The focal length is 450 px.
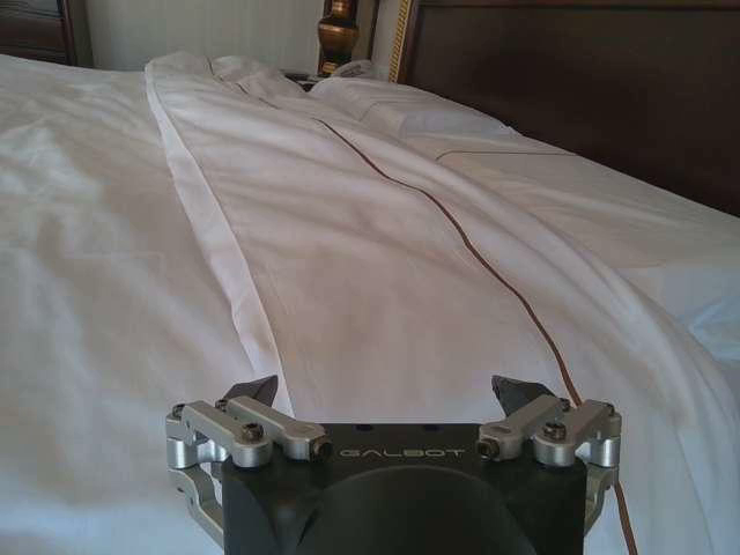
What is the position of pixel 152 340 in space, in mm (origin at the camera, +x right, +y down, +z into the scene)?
(-143, 41, 303)

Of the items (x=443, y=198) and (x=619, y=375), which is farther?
(x=443, y=198)

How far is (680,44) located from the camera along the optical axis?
83.3 centimetres

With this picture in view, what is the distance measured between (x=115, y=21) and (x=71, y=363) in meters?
3.508

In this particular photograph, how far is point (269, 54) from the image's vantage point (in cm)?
330.9

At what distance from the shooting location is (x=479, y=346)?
312mm

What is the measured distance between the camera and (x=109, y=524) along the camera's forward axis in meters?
0.251

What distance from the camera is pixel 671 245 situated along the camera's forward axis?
20.27 inches

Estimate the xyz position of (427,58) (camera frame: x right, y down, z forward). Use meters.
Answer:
(0.248, -0.868, 1.756)

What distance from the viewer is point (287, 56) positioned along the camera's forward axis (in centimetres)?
336.2

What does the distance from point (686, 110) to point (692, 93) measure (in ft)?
0.097

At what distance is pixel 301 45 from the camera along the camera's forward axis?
3.357 metres

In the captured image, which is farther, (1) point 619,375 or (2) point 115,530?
(1) point 619,375

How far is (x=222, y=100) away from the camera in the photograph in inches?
30.11

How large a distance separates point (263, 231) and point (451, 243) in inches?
6.65

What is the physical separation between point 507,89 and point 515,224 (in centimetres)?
105.3

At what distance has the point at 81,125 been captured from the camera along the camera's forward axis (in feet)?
2.560

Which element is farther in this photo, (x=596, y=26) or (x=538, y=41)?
(x=538, y=41)

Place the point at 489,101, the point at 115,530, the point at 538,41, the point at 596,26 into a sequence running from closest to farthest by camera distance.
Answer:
1. the point at 115,530
2. the point at 596,26
3. the point at 538,41
4. the point at 489,101

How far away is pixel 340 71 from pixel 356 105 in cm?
79.5

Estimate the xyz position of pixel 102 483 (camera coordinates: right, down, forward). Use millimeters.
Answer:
(-161, 126, 276)

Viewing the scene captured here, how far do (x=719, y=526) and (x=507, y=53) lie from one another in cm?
131.5

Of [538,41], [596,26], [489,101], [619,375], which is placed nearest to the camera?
[619,375]
